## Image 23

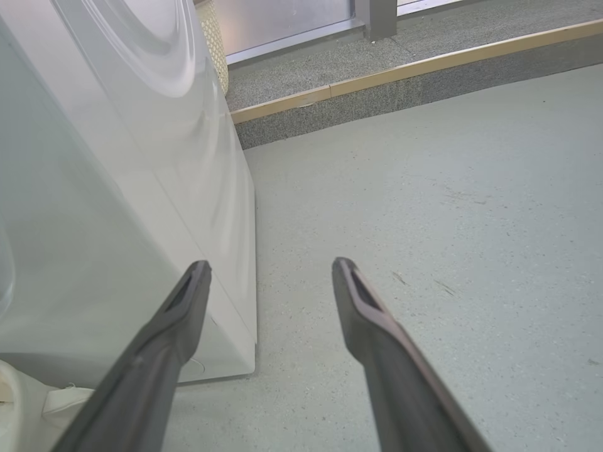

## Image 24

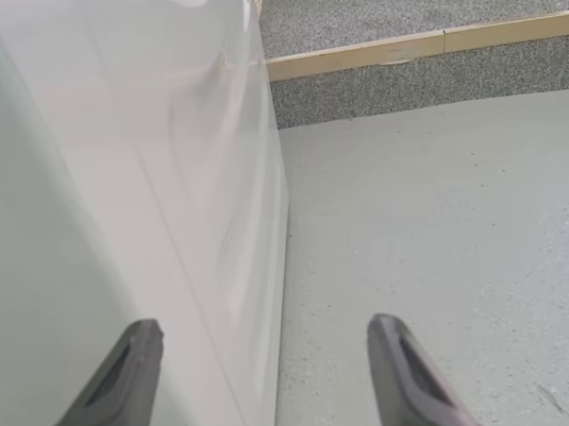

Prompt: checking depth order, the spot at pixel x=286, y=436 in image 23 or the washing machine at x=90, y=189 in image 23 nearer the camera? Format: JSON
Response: {"answer": "washing machine at x=90, y=189 in image 23"}

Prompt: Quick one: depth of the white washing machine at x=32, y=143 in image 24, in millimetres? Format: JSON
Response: {"answer_mm": 143}

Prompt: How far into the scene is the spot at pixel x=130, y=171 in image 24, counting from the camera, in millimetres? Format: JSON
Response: {"answer_mm": 200}

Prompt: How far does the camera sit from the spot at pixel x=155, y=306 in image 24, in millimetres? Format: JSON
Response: {"answer_mm": 210}

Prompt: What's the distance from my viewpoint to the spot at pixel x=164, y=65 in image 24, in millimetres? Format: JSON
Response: {"answer_mm": 253}

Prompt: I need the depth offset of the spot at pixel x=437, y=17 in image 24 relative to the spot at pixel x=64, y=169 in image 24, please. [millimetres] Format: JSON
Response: {"answer_mm": 664}

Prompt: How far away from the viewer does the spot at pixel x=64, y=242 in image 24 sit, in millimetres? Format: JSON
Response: {"answer_mm": 162}

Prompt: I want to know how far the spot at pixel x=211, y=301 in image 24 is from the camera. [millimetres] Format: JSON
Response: {"answer_mm": 290}

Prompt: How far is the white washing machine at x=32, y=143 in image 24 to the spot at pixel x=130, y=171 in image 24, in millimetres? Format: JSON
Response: {"answer_mm": 58}

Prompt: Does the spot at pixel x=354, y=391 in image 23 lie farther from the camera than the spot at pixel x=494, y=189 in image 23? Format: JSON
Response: {"answer": false}

